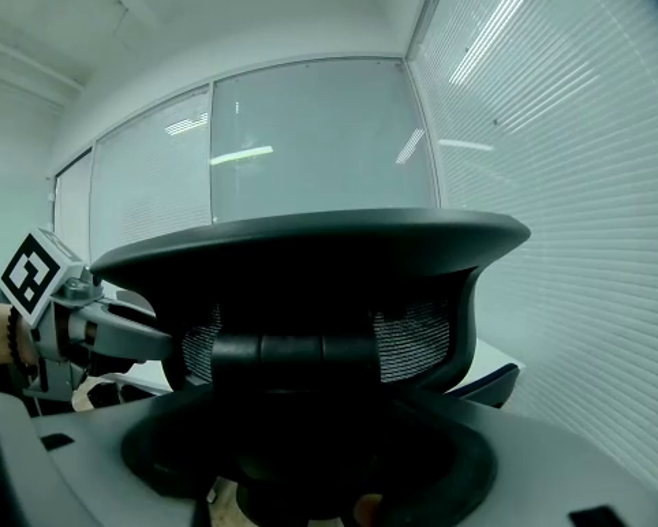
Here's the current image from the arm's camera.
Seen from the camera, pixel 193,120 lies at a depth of 106 cm.
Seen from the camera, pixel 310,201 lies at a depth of 108 cm.
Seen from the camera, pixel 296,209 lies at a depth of 108 cm.
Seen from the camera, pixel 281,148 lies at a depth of 108 cm.
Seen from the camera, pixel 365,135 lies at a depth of 109 cm.
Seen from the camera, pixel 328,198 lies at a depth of 108 cm.
